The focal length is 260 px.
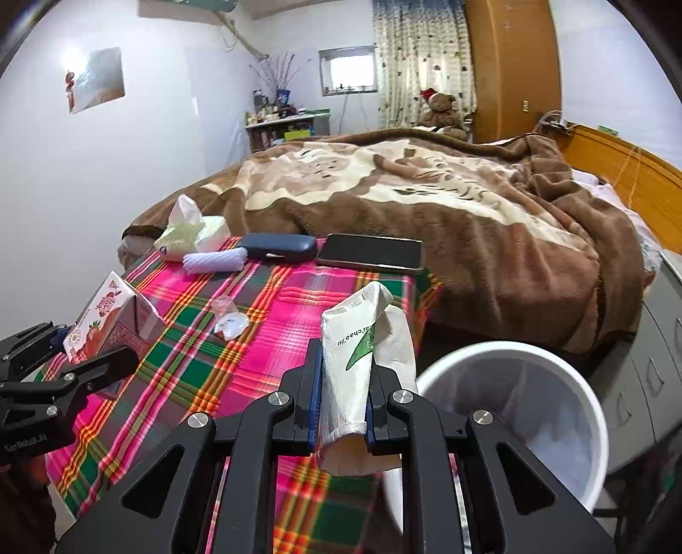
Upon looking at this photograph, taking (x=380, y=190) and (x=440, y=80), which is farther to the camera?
(x=440, y=80)

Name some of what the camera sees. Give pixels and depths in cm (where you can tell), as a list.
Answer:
- crumpled white paper wrapper [354, 354]: 9.4 cm
- dark case [277, 247]: 39.9 cm
- bin [593, 409]
- brown blanket [426, 200]: 61.6 cm
- folded white cloth [215, 260]: 39.0 cm
- phone [371, 254]: 38.7 cm

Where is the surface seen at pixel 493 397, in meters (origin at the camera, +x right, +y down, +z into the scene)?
(0.200, 0.143, 0.263)

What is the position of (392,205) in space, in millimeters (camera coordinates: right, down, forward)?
(139, -184, 596)

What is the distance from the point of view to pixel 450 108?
1.817 meters

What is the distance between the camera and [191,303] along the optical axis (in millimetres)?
352

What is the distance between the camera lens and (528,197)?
0.658 meters

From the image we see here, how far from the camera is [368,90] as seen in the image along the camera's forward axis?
2.047 meters

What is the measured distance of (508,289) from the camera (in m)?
0.479

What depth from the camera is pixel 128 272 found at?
1.496 ft

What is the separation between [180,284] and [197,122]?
1855mm

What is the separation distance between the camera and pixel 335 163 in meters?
1.080

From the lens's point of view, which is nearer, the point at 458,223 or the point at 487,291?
the point at 487,291

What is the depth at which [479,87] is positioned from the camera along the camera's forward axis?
149.4 centimetres

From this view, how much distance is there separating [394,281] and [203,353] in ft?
0.849

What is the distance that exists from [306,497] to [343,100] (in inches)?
110.89

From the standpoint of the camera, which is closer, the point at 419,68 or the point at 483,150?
the point at 483,150

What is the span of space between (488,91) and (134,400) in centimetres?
239.4
